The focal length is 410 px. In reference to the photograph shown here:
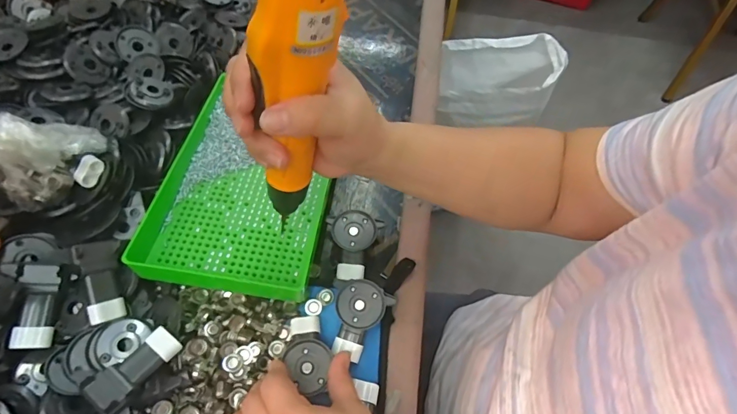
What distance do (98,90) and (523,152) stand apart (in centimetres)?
41.2

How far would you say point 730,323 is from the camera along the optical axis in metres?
0.199

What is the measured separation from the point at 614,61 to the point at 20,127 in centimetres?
209.3

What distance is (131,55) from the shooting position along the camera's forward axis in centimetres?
44.2

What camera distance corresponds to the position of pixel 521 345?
1.171ft

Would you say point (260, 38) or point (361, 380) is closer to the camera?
point (260, 38)

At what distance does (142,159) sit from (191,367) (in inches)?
7.87

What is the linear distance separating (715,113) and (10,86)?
55.7 cm

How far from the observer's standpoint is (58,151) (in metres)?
0.304

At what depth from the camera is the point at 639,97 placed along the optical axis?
1704 mm

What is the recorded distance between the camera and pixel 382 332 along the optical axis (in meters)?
0.357

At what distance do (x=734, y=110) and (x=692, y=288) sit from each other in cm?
10.4

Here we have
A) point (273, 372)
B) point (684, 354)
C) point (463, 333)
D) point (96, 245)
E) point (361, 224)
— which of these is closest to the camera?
point (684, 354)

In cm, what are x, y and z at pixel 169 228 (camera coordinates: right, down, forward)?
(-18.2, 2.0, 37.1)

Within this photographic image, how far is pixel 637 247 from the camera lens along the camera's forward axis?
268 mm

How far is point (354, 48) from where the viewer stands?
21.29 inches

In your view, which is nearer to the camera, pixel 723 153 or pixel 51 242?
pixel 723 153

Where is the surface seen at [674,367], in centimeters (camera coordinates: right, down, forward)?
(16.0, 8.4, 21.3)

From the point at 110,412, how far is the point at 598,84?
194.4cm

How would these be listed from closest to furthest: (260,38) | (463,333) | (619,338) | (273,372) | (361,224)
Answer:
(260,38) → (619,338) → (273,372) → (361,224) → (463,333)

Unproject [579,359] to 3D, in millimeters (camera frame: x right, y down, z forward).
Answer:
(139, 101, 268)

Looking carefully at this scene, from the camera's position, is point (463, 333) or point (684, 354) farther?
point (463, 333)

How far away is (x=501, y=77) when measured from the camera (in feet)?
2.508
